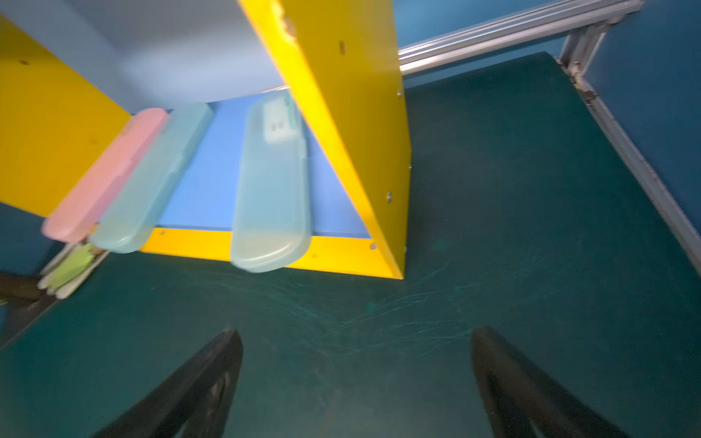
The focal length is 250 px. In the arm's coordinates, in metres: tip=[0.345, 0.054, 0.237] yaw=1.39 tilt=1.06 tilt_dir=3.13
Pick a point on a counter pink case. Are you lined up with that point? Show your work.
Counter pink case: at (71, 221)
Where the gripper would land if it went straight down: (415, 366)
Error right in the image: about -0.401 m
Error up in the image: about 0.144 m
Image right, in the arm's axes = (cos(yaw), sin(yaw)) = (cos(1.39), sin(1.39)) = (0.180, 0.984)
Image up, in the arm's axes = (-sin(yaw), cos(yaw)) = (-0.984, 0.180)
Move = error right * image right + error up * image up = -0.401 * (0.180, 0.984) + 0.144 * (-0.984, 0.180) = (-0.214, -0.369) m
Goal = tip + move = (0.345, 0.054) + (-0.214, -0.369) = (0.131, -0.315) m
Distance to move = sqrt((-0.214)^2 + (-0.369)^2) = 0.427 m
Lined up (within 0.02 m)? 0.427 >= 0.02, so no
